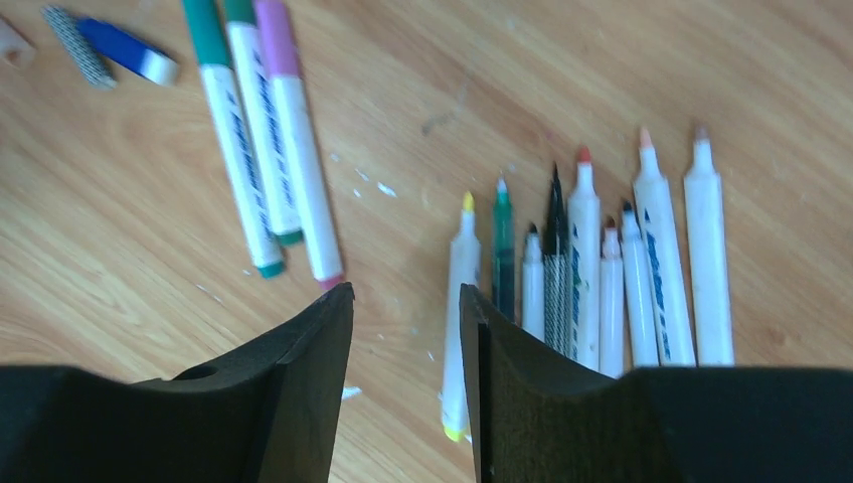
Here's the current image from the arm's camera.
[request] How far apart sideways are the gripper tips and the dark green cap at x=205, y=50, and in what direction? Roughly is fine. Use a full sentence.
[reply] With respect to the gripper tips, the lateral displacement of the dark green cap at x=205, y=50 is 8 cm left.
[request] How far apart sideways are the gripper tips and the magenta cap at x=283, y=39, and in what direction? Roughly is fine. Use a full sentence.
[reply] With respect to the gripper tips, the lateral displacement of the magenta cap at x=283, y=39 is 5 cm left.
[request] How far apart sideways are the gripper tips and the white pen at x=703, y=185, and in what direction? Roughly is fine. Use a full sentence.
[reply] With respect to the gripper tips, the lateral displacement of the white pen at x=703, y=185 is 11 cm right.
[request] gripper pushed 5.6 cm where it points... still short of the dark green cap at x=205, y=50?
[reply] yes
